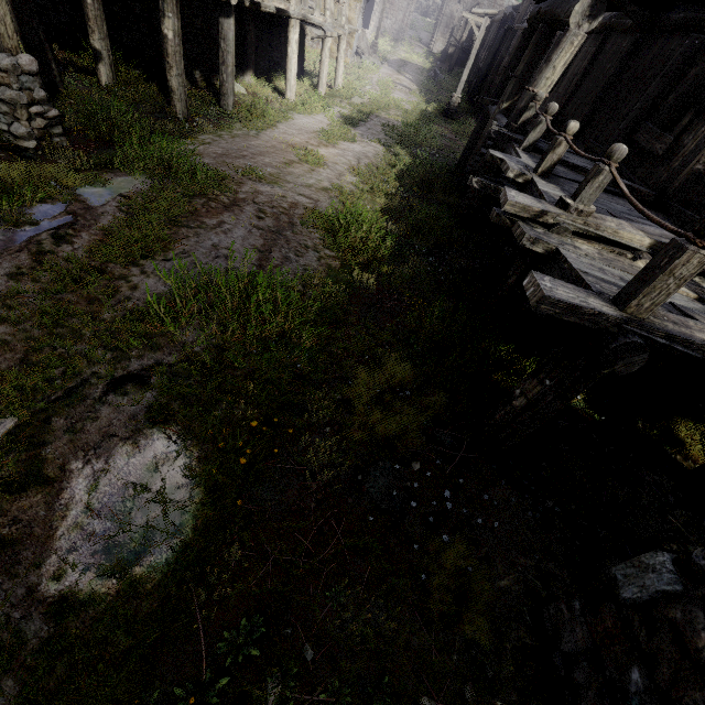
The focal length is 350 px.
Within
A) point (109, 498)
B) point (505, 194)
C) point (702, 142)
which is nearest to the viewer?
point (109, 498)

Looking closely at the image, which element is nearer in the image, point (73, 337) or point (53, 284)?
point (73, 337)

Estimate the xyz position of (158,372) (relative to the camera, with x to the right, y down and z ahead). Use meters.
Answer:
(-1.71, 0.18, 3.10)

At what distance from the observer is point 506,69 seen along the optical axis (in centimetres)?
1059

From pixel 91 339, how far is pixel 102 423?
92 cm

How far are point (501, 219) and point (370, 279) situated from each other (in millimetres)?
1958

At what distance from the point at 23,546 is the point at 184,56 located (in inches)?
575

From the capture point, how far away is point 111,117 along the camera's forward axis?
6.94m

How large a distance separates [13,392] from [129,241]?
2545 mm

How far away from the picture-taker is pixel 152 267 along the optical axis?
4305 mm

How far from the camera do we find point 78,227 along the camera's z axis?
4.44 metres

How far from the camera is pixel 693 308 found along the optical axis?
3492 mm

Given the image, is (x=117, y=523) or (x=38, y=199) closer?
(x=117, y=523)

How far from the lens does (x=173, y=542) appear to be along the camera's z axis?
241cm

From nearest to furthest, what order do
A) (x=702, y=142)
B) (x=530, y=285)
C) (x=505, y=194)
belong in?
(x=530, y=285), (x=505, y=194), (x=702, y=142)

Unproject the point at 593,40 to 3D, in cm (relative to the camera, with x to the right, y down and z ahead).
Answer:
(743, -963, 1088)

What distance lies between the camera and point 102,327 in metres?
3.46

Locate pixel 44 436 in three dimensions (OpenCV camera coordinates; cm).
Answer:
(-226, 62, 259)

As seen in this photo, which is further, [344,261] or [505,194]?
[344,261]

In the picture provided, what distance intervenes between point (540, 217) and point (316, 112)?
11891 mm

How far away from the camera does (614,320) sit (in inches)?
101

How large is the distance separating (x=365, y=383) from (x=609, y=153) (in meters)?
3.77

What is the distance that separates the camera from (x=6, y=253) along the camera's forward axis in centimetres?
380
